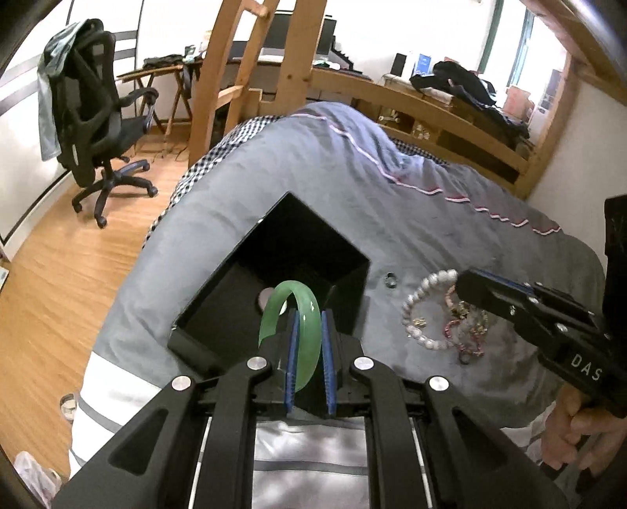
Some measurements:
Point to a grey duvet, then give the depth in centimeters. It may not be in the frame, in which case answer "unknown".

(391, 203), 42.7 centimeters

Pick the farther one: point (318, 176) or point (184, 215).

point (318, 176)

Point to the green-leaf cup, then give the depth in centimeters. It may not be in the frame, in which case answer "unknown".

unknown

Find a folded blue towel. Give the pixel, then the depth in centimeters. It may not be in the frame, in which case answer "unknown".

unknown

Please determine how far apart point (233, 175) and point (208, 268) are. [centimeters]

14.4

